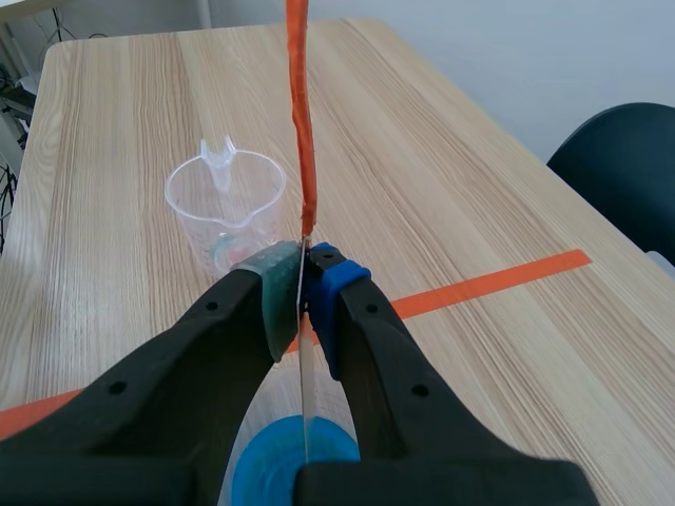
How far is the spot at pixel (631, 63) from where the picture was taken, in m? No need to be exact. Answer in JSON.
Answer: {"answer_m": 0.80}
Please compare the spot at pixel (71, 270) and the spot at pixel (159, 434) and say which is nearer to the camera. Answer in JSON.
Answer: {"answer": "spot at pixel (159, 434)"}
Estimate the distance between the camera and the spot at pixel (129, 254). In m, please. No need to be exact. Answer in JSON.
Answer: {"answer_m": 0.40}
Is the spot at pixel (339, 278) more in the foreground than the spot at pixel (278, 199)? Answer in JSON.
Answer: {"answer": true}
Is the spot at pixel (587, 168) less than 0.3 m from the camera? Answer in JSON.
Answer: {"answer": false}
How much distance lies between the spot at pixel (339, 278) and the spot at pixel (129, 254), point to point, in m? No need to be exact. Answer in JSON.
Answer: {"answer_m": 0.36}
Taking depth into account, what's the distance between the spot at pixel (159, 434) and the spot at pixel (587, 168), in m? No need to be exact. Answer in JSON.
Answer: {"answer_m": 0.60}
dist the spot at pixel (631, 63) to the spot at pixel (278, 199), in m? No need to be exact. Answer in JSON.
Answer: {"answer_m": 0.85}
